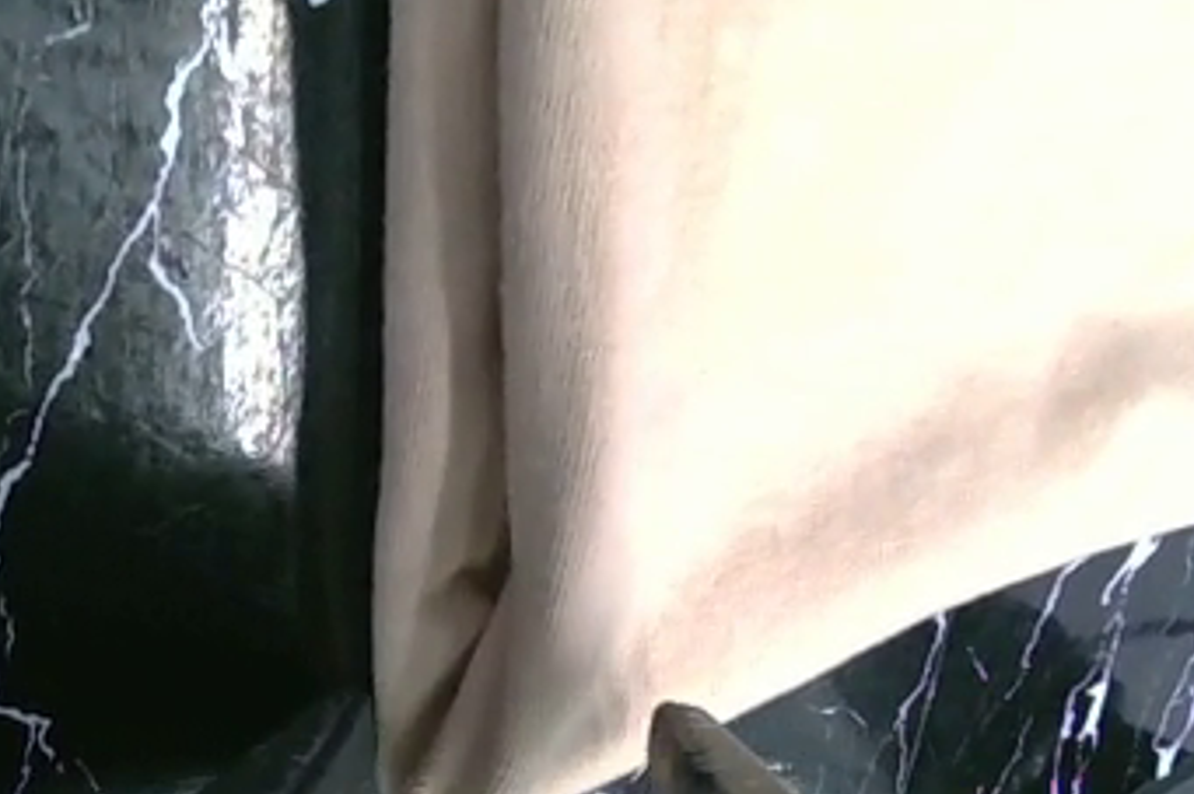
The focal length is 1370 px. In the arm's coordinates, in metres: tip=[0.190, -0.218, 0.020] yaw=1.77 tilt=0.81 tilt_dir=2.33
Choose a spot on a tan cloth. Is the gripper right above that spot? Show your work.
Tan cloth: at (936, 134)
Spot straight below the gripper: (494, 742)
Error right in the image ≈ 0.068 m
Error up in the image ≈ 0.059 m
Image right, in the arm's axes = (cos(yaw), sin(yaw)) = (cos(1.77), sin(1.77)) = (-0.198, 0.980)
Image up, in the arm's axes = (-sin(yaw), cos(yaw)) = (-0.980, -0.198)
Move = error right × image right + error up × image up = 0.068 × (-0.198, 0.980) + 0.059 × (-0.980, -0.198) = (-0.071, 0.055) m
Target = tip + move = (0.190, -0.218) + (-0.071, 0.055) = (0.119, -0.163) m
Distance to move = √((-0.071)² + 0.055²) = 0.090 m
Lined up (within 0.02 m)? 0.090 ≥ 0.02, so no
